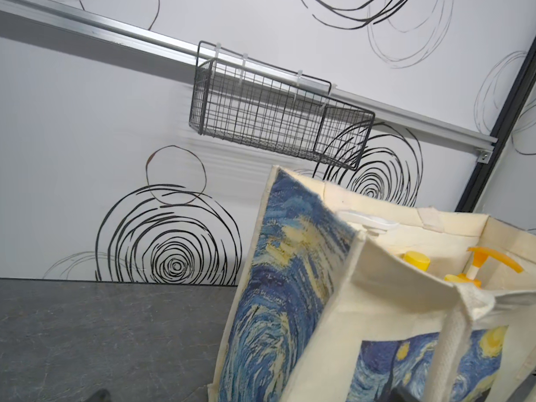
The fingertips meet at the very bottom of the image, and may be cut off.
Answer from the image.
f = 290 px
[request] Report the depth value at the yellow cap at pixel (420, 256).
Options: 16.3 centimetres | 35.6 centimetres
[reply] 35.6 centimetres
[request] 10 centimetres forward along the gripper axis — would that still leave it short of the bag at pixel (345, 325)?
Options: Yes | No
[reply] No
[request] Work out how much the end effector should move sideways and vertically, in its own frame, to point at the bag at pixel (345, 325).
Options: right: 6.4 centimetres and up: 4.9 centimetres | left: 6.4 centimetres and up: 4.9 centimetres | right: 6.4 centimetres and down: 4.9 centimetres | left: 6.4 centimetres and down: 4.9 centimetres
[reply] right: 6.4 centimetres and down: 4.9 centimetres
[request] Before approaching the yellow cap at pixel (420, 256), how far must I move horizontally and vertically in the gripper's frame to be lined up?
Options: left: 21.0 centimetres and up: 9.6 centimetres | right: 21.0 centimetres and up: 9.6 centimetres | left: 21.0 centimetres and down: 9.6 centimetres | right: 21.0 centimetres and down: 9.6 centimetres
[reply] right: 21.0 centimetres and down: 9.6 centimetres
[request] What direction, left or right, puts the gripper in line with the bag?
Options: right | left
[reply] right
